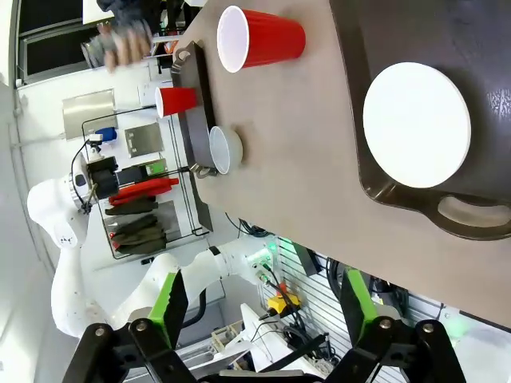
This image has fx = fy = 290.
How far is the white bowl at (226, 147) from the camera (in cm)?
68.7
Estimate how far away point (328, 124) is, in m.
0.397
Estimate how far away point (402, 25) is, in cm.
24.2
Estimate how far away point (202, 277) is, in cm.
88.9
